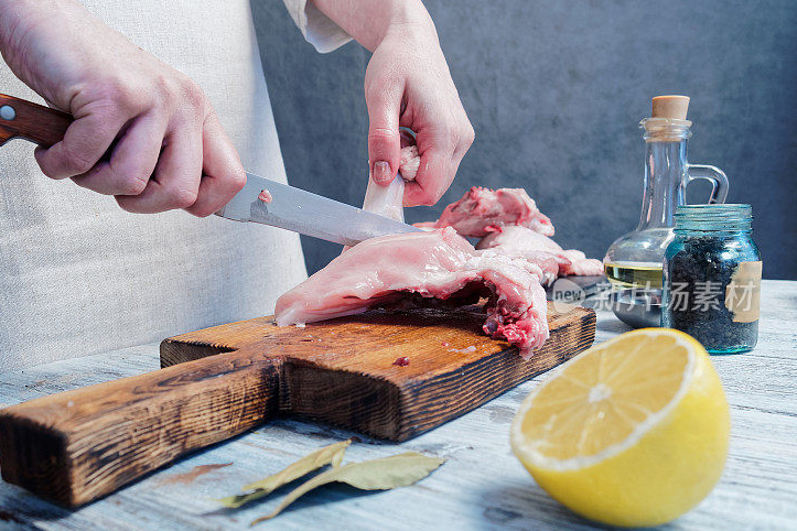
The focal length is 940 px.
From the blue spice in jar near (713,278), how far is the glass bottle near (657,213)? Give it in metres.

Approximately 0.138 metres.

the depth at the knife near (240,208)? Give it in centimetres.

Approximately 53.8 centimetres.

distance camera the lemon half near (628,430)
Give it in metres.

Approximately 0.332 metres.

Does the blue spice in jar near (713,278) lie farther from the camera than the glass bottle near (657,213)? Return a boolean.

False

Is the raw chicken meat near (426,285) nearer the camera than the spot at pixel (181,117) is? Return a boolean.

False

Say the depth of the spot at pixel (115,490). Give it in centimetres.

Approximately 37.1 centimetres.

